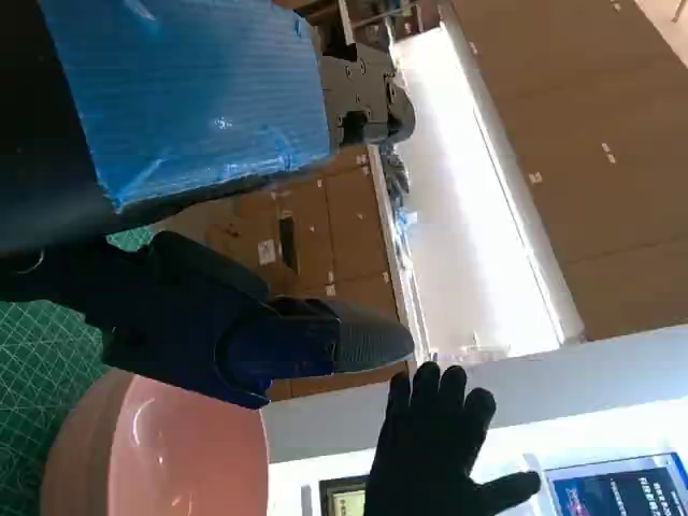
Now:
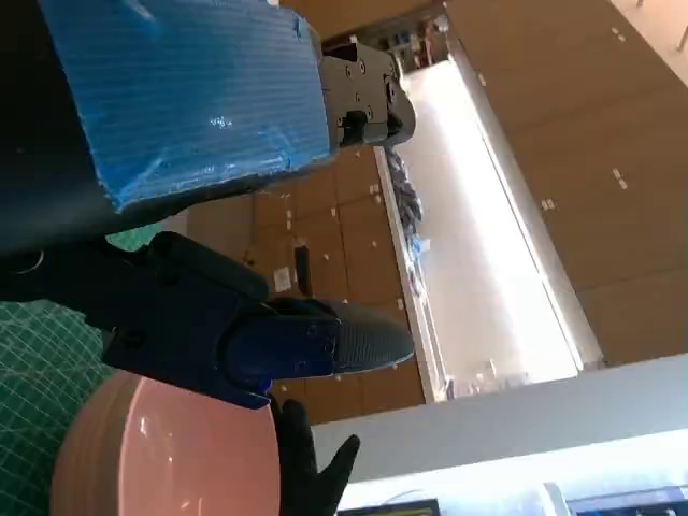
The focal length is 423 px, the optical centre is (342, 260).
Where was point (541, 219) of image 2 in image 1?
[528, 192]
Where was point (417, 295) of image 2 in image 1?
[403, 268]
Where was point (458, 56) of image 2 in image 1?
[450, 23]
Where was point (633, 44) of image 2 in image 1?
[629, 14]
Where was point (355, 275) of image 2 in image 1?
[340, 248]
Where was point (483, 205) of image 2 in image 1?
[471, 178]
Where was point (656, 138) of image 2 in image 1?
[646, 111]
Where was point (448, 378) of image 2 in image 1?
[432, 351]
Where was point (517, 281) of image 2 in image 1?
[503, 255]
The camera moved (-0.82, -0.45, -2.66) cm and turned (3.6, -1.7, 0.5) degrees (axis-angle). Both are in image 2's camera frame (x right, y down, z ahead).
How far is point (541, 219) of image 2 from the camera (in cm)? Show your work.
In image 1: (528, 192)
Lens distortion: small
Without the rotation = (528, 192) rotated by (-3.6, 1.7, -0.5) degrees = (541, 217)
Parallax in y = 217 - 219 = -2 px, too small to triangulate
Depth ≈ 192.4 cm
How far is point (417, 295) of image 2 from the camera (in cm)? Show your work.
In image 1: (403, 268)
Lens distortion: small
Without the rotation = (403, 268) rotated by (-3.6, 1.7, -0.5) degrees = (416, 294)
Parallax in x = 416 - 417 = -1 px, too small to triangulate
Depth ≈ 210.7 cm
